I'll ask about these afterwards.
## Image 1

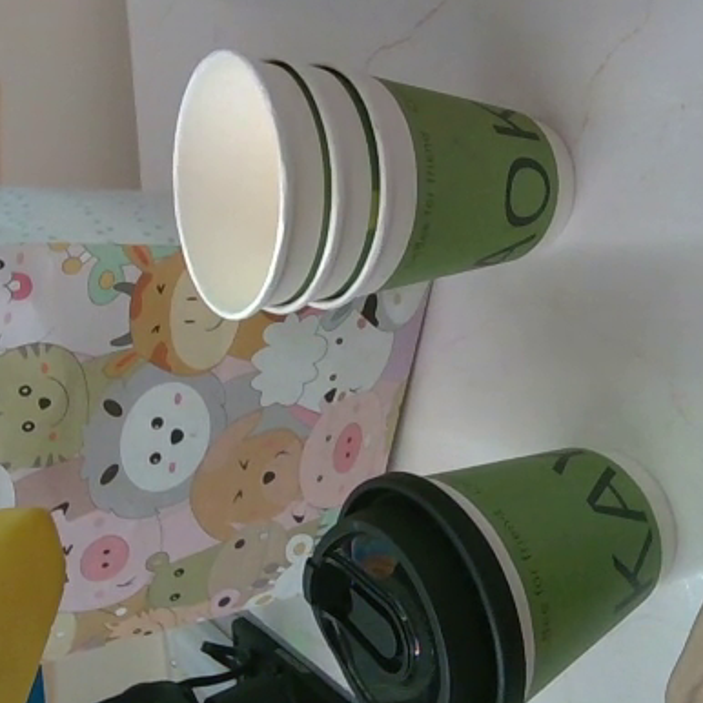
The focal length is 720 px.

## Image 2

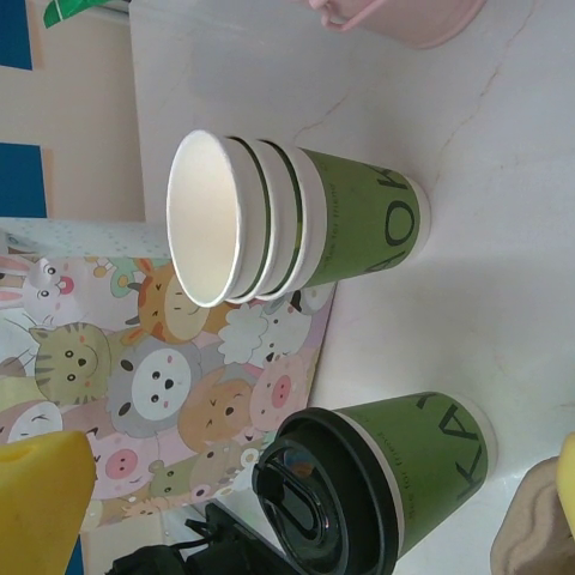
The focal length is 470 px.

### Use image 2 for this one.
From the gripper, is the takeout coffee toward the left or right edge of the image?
right

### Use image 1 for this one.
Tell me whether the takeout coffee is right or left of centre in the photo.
right

